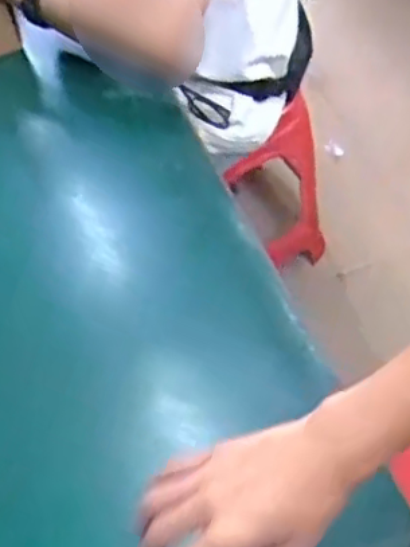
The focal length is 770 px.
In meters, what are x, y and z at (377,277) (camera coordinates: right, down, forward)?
(0.358, 0.011, 1.597)

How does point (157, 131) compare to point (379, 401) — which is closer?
point (379, 401)

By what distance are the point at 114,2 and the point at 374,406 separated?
53.2cm

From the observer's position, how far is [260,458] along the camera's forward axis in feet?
1.491

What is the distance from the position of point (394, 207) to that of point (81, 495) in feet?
3.534

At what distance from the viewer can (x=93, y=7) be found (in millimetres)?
793

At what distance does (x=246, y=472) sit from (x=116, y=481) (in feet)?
1.069

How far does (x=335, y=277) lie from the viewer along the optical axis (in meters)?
1.519

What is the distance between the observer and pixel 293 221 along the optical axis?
163.8 centimetres

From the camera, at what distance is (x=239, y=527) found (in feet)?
1.445

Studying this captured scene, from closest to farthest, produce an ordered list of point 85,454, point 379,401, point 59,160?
point 379,401 < point 85,454 < point 59,160

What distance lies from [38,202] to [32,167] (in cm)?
5.2

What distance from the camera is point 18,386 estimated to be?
2.460ft

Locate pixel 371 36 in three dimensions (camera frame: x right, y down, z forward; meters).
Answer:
(0.392, -0.551, 1.854)

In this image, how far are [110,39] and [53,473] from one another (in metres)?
0.449

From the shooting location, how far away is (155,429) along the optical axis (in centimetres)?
76.9

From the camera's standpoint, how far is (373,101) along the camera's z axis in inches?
70.08

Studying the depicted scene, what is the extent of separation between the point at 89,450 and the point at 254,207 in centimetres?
94.7

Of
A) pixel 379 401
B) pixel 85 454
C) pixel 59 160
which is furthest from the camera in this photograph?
pixel 59 160

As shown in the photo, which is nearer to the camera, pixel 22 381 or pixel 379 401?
pixel 379 401

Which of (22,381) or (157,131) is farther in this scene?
(157,131)

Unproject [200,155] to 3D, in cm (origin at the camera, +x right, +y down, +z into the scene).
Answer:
(-0.4, -12.6, 84.4)

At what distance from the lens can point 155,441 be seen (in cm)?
76.6
